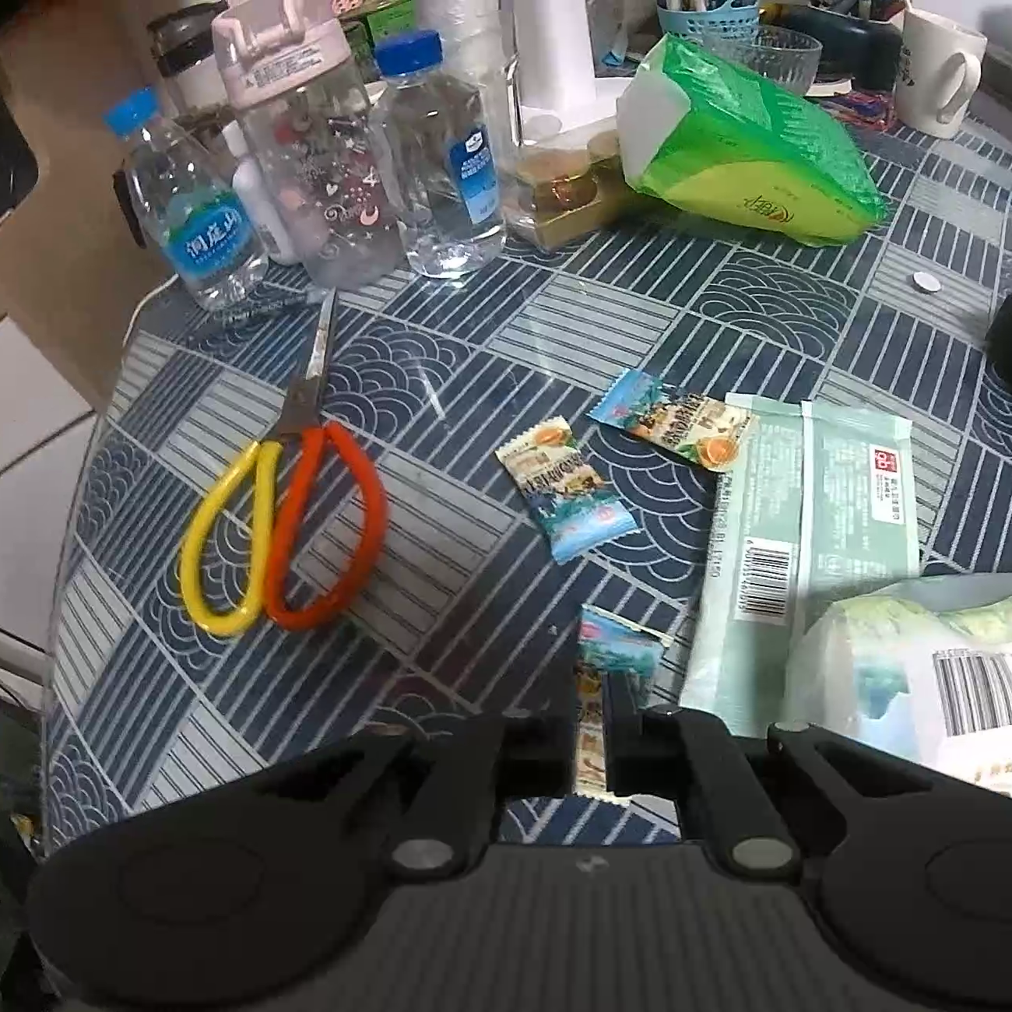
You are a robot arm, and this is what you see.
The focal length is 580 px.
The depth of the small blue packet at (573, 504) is 22 centimetres.
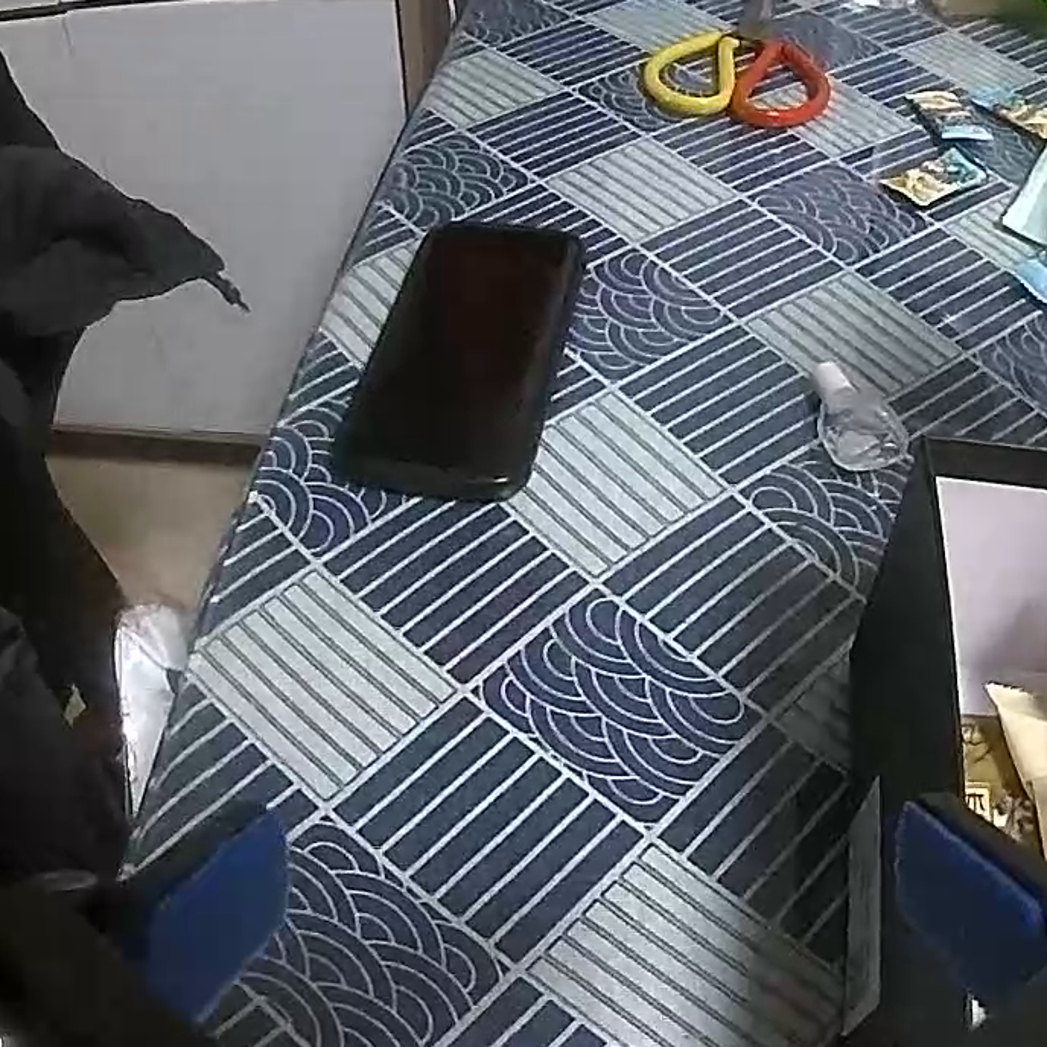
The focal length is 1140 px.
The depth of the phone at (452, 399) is 46 centimetres.
